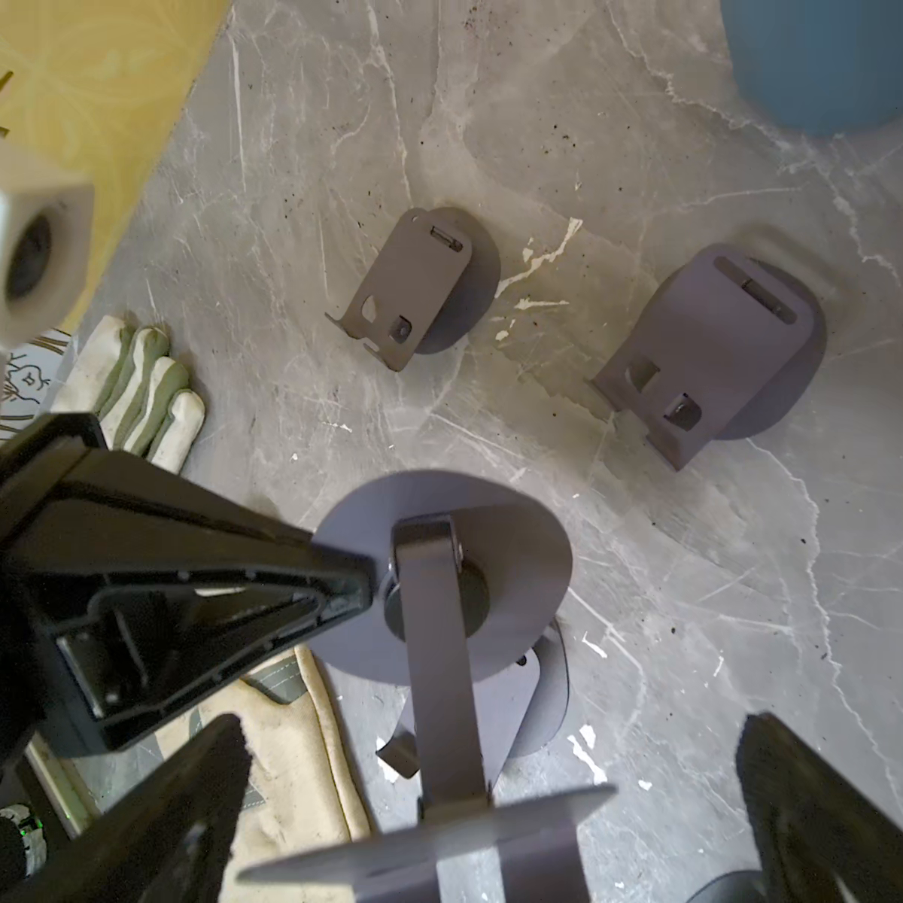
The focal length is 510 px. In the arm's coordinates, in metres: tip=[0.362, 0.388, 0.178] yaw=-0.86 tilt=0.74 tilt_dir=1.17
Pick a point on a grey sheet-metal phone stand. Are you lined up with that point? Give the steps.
Grey sheet-metal phone stand: pixel (711, 368)
Where the gripper would land if lowered vertically: (613, 630)
Error right in the picture ≈ 0.050 m
Error up in the picture ≈ 0.110 m
Picture right, in the arm's axes = (cos(yaw), sin(yaw)) = (cos(-0.86), sin(-0.86)) = (0.652, -0.758)
Picture up, in the arm's axes = (-sin(yaw), cos(yaw)) = (0.758, 0.652)
Move = error right × picture right + error up × picture up = 0.050 × (0.652, -0.758) + 0.110 × (0.758, 0.652) = (0.116, 0.034) m
New position = tip + move = (0.362, 0.388) + (0.116, 0.034) = (0.478, 0.422) m
Length of the move = √(0.116² + 0.034²) = 0.121 m
Lined up (within 0.02 m)? 0.121 ≥ 0.02, so no
